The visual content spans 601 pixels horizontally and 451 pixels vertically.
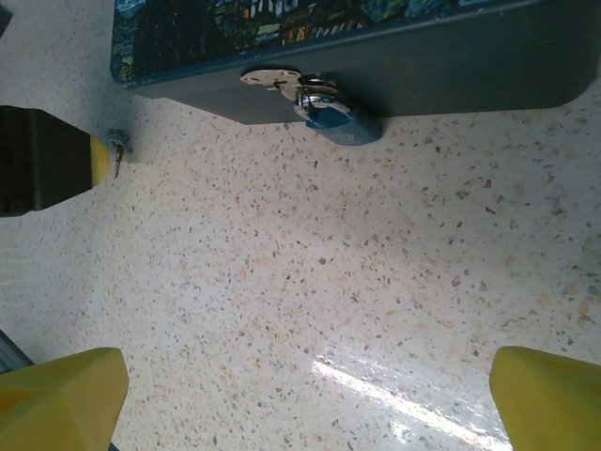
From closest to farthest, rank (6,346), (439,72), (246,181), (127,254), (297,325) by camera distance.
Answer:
1. (439,72)
2. (297,325)
3. (246,181)
4. (127,254)
5. (6,346)

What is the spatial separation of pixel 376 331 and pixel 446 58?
11.3cm

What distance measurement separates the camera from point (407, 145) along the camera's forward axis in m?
0.157

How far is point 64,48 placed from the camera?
0.368 meters

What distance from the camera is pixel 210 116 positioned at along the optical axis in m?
0.233

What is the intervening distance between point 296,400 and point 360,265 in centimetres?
8.0

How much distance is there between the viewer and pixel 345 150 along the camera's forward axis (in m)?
0.175

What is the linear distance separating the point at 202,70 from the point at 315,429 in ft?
0.552

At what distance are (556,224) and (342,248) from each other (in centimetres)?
8.5

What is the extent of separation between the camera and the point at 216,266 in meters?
0.227

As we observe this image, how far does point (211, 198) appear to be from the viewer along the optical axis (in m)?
0.230

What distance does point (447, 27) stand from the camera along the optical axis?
7.8cm

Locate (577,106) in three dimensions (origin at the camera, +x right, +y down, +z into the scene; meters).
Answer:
(0.093, -0.041, 0.123)

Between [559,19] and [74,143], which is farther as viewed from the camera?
[74,143]

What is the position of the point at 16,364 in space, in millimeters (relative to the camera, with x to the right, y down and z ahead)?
(-336, 159, 429)

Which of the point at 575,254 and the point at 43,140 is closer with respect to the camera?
the point at 575,254

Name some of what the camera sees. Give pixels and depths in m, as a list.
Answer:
- small blue padlock [336,122]: 0.148 m
- flat rectangular box [452,65]: 0.101 m
- metal hasp [272,77]: 0.118 m
- speckled beige tabletop [330,282]: 0.178 m

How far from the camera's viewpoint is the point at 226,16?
11.5 cm
